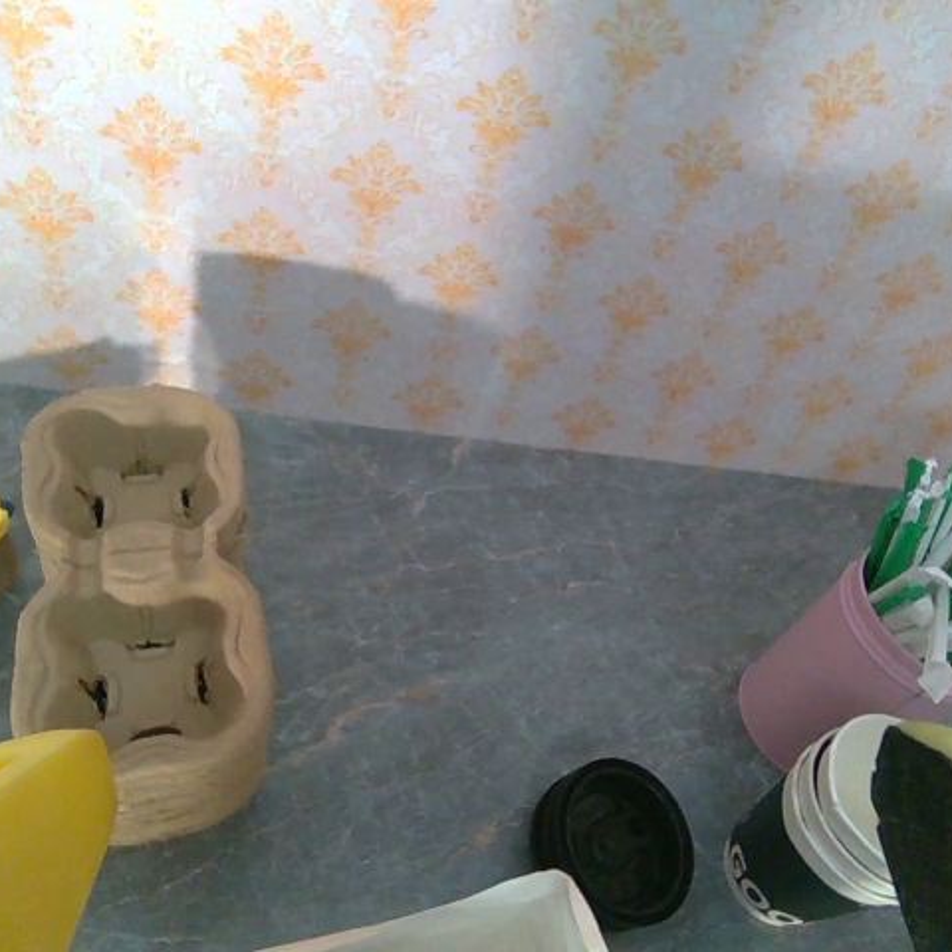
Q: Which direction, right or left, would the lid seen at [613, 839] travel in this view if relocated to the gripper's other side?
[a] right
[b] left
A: [b] left
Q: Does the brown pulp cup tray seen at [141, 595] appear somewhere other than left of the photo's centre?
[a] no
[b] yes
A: [a] no
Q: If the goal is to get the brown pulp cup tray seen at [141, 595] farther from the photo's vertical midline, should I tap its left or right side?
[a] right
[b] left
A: [a] right
